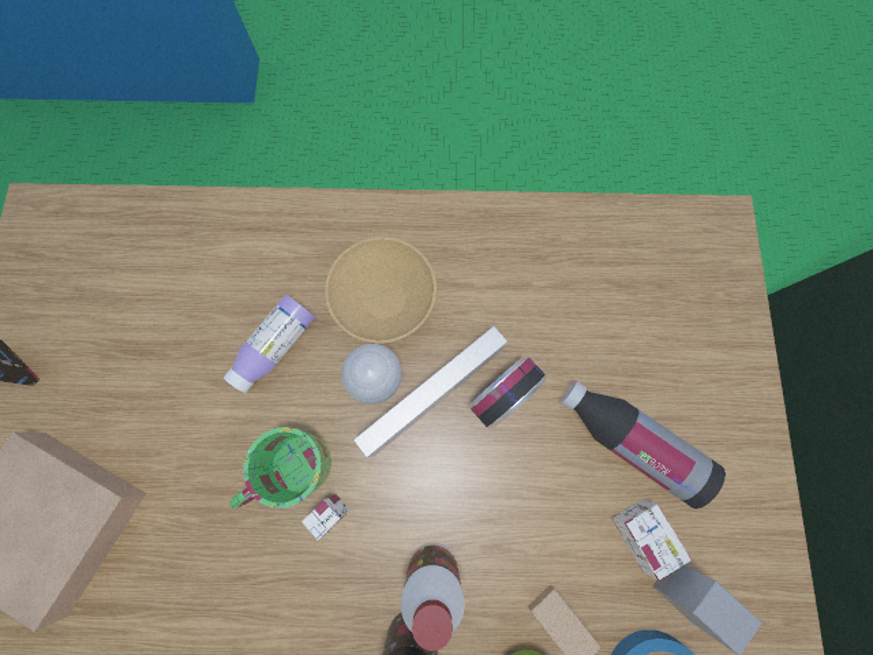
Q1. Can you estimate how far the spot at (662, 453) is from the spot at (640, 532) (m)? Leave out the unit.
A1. 0.08

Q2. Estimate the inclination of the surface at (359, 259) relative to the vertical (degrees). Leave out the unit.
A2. 44

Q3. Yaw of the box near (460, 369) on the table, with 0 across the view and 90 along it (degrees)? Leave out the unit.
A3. 39

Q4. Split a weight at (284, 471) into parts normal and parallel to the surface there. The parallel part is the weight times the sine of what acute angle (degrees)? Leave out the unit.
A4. 0

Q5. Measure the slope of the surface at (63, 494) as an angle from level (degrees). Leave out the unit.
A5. 0

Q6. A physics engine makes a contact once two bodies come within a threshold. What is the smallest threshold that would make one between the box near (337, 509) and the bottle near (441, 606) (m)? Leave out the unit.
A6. 0.08

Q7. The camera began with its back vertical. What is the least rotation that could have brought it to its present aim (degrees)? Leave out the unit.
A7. 76

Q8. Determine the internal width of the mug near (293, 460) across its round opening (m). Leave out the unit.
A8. 0.07

